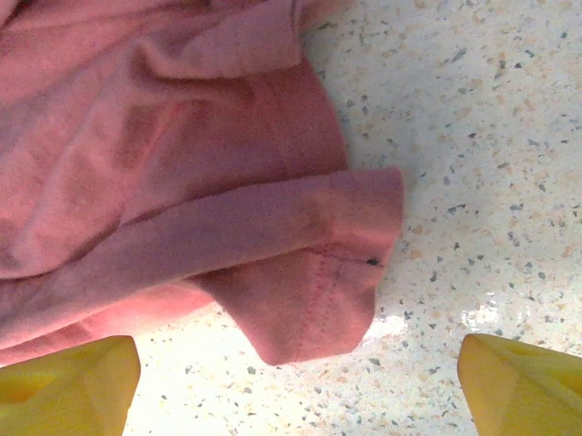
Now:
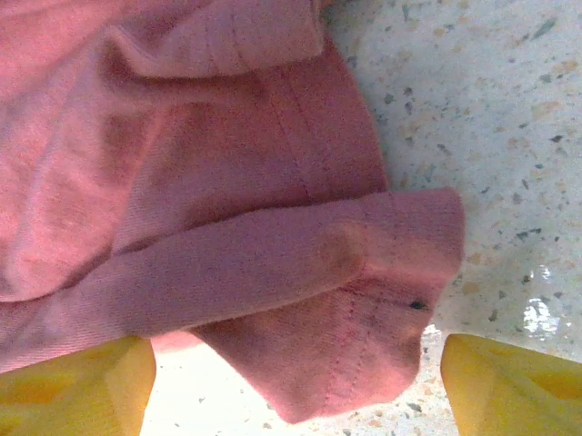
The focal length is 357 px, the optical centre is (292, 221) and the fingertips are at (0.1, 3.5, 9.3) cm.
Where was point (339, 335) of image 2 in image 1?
[311, 289]
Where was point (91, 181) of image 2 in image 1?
[106, 163]
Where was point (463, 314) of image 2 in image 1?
[410, 276]
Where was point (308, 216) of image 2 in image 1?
[287, 187]
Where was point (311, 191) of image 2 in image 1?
[289, 171]
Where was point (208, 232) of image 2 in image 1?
[206, 203]
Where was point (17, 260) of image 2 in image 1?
[30, 235]
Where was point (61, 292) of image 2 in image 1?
[67, 263]
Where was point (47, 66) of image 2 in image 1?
[68, 70]
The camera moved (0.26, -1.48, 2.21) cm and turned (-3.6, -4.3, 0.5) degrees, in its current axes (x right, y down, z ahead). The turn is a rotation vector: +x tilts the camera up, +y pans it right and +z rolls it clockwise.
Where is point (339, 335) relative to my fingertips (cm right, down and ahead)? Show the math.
Same point in image 1: (311, 289)
Lens distortion: small
Without the rotation = (311, 289) rotated by (3.6, 4.3, -0.5) degrees = (338, 266)
Shift in y = 266 - 335 = -69 px
Pixels from centre = 266 - 221 = 45 px
Depth = (focal length * move down - pixels from centre * move ahead) / shift = (357 * (-1.48) - 45 * 2.21) / (-69) = (-528.36 - 99.45) / (-69) = -627.81 / (-69) = 9.1 cm
Right of the camera = (x - centre x) * depth / focal length = (339 - 292) * 9.1 / 357 = 1.2 cm
Down from the camera = (y - centre y) * depth / focal length = (335 - 221) * 9.1 / 357 = 2.9 cm
From the fingertips = (right, down, depth) - fingertips = (1.2, 2.9, 9.1) - (0.1, 3.5, 9.3) = (1.1, -0.6, -0.2) cm
Between the fingers? yes
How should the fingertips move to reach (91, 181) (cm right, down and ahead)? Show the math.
Same point in image 1: (106, 163)
Lens distortion: small
Without the rotation = (106, 163) rotated by (3.6, 4.3, -0.5) degrees = (136, 144)
Shift in x = 136 - 91 = 45 px
Pixels from centre = 136 - 292 = -156 px
Depth = (focal length * move right - pixels from centre * move ahead) / shift = (357 * 0.26 - (-156) * 2.21) / 45 = (92.82 - (-344.76)) / 45 = 437.58 / 45 = 9.7 cm
Right of the camera = (x - centre x) * depth / focal length = (91 - 292) * 9.7 / 357 = -5.5 cm
Down from the camera = (y - centre y) * depth / focal length = (181 - 221) * 9.7 / 357 = -1.1 cm
From the fingertips = (right, down, depth) - fingertips = (-5.5, -1.1, 9.7) - (0.1, 3.5, 9.3) = (-5.6, -4.6, 0.4) cm
Between the fingers? no
